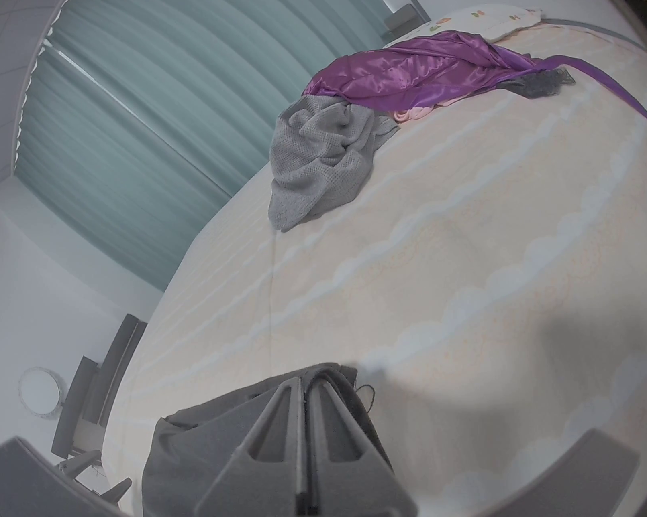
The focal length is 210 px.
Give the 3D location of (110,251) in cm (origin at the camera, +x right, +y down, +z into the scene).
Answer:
(-229.9, -12.9, 157.9)

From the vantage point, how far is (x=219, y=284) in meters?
0.354

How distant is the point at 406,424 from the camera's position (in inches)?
3.10

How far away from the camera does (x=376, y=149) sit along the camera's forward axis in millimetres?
279

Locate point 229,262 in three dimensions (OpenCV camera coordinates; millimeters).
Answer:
(-187, 6, 392)

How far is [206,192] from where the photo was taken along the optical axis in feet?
4.760

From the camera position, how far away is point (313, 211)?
25.1 centimetres

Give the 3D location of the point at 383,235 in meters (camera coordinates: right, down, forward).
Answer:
(0.049, -0.019, 0.167)

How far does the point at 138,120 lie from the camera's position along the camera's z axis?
98.1cm

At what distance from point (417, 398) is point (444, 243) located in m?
0.094

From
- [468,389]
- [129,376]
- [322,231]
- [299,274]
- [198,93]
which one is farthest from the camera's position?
[198,93]

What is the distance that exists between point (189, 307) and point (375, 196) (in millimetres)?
442

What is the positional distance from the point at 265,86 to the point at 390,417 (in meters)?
1.568

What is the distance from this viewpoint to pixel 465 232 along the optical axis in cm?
12.2

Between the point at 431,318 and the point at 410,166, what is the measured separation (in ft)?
0.540

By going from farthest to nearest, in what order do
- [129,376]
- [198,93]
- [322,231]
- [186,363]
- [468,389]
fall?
1. [198,93]
2. [129,376]
3. [186,363]
4. [322,231]
5. [468,389]

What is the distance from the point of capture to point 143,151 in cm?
113.0

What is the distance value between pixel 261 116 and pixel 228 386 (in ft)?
4.926

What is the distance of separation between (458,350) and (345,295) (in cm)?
8.5

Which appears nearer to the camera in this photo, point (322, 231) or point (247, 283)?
point (322, 231)

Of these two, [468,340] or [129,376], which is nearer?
[468,340]

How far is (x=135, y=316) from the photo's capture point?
1.666m

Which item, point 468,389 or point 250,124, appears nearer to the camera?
point 468,389
